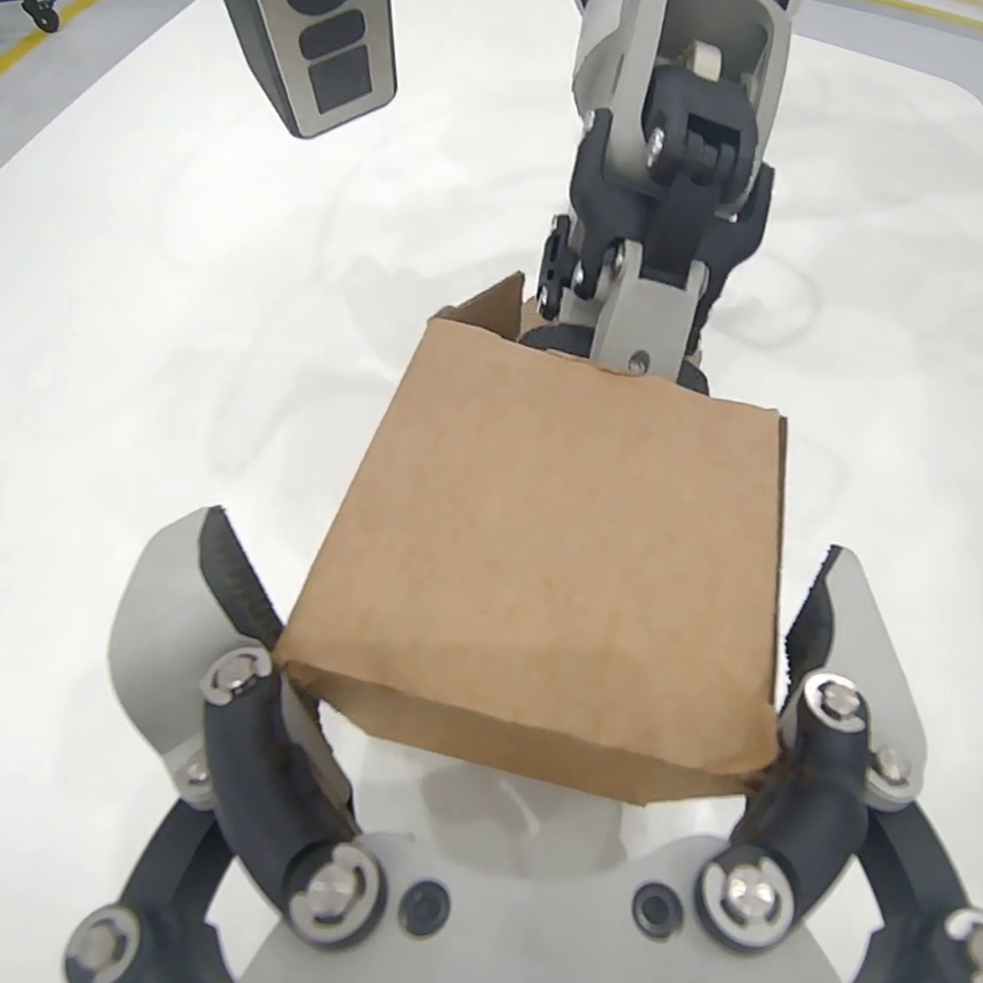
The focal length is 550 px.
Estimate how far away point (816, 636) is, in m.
0.10
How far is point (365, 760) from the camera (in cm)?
15.0
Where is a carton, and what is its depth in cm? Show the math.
Position in the image: (558, 565)
Opposite edges: (360, 464), (774, 663)
Apparent span = √((774 − 360)² + (663 − 464)²) = 459 px
Real span ≈ 8.0 cm
Distance from the camera = focal length × real span ÷ apparent span = 550 × 8.0 ÷ 459 = 9.6 cm
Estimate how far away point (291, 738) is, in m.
0.08
